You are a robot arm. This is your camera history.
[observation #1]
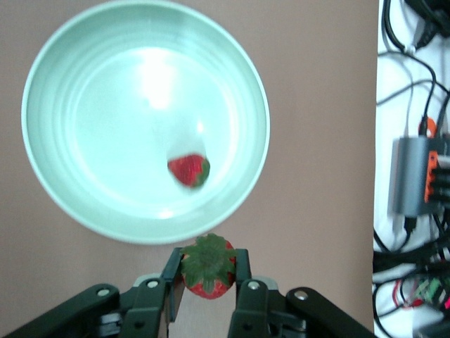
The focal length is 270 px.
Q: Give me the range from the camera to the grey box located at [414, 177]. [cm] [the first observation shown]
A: Close to 31.4 cm.
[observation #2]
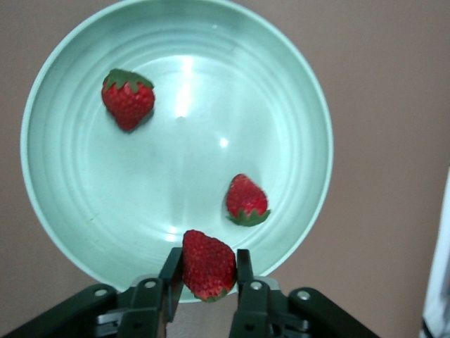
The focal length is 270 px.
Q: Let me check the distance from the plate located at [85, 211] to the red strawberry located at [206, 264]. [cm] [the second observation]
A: Best guess: 9.7 cm.
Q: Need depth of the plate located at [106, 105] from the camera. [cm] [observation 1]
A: Roughly 23.6 cm from the viewpoint.
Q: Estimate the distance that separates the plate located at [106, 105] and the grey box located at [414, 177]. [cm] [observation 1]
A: Best guess: 33.8 cm.
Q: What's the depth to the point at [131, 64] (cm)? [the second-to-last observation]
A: Its depth is about 23.8 cm.
